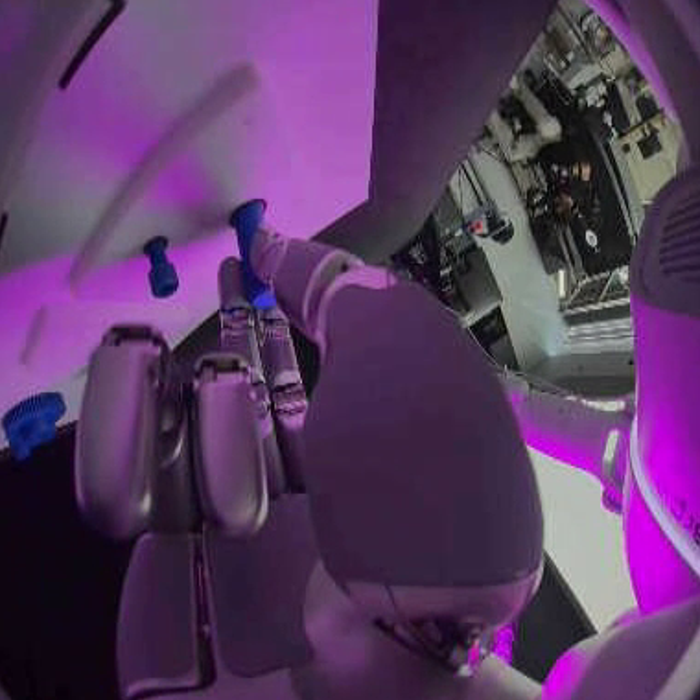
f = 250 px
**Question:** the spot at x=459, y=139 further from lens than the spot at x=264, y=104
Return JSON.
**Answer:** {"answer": true}

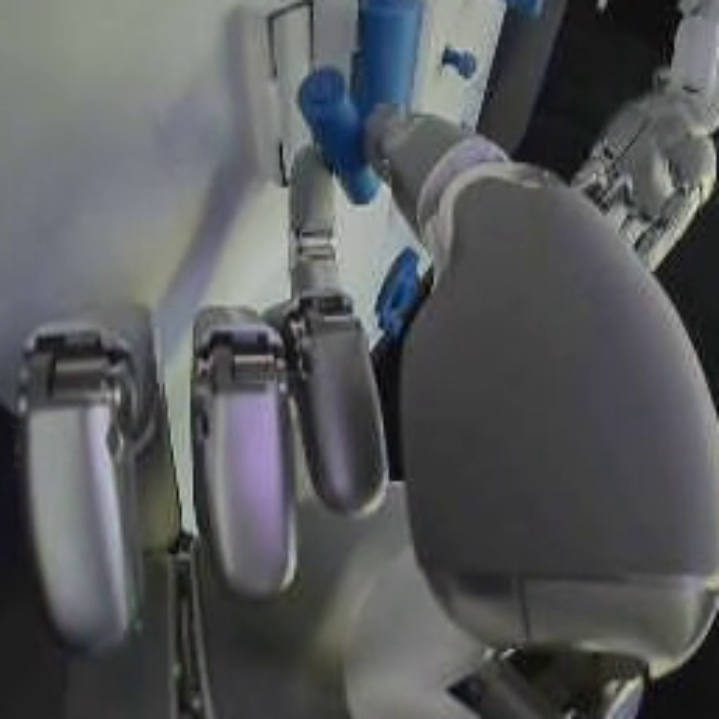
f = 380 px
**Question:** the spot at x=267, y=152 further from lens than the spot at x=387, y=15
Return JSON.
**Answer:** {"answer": true}

